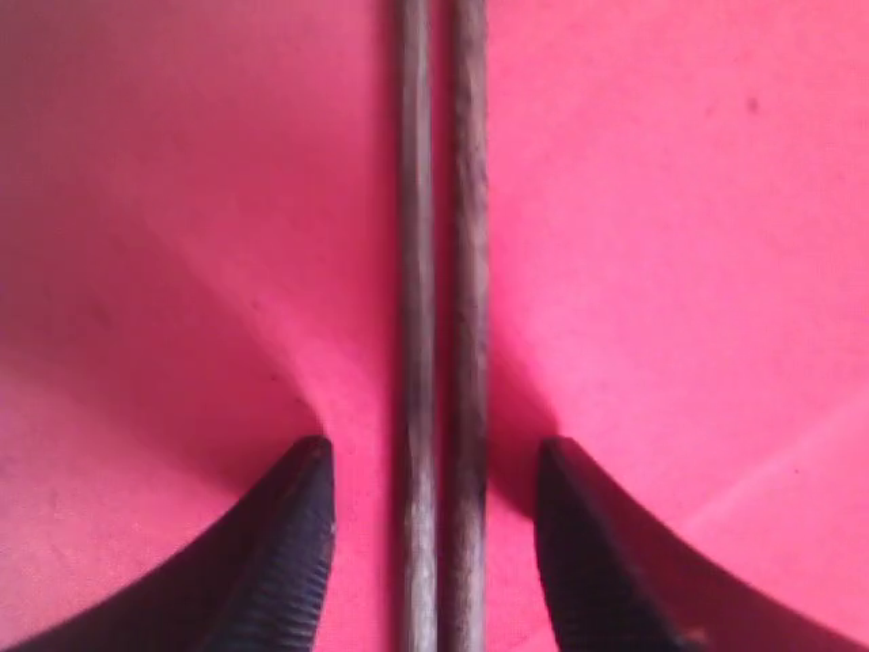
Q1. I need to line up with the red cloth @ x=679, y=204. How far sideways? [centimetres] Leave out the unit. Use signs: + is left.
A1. -4.6

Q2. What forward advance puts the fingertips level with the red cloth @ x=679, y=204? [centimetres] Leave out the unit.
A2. 2.0

